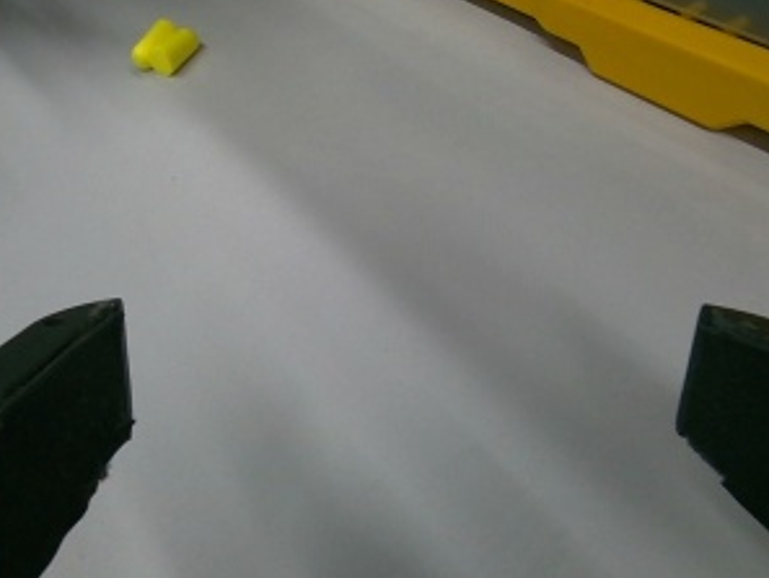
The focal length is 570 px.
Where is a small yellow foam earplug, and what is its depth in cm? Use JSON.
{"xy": [169, 45], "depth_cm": 24.3}
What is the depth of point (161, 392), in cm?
15.4
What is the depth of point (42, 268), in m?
0.19
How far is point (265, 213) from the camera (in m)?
0.19
